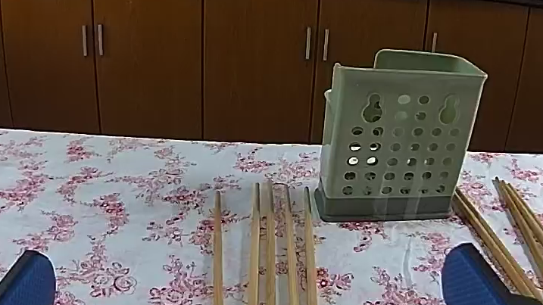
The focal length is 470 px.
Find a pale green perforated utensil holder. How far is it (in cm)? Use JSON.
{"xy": [400, 116], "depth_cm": 37.0}
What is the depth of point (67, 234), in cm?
36.6
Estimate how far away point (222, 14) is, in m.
1.50
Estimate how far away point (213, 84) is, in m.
1.59
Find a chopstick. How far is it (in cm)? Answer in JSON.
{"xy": [252, 273], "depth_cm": 33.2}
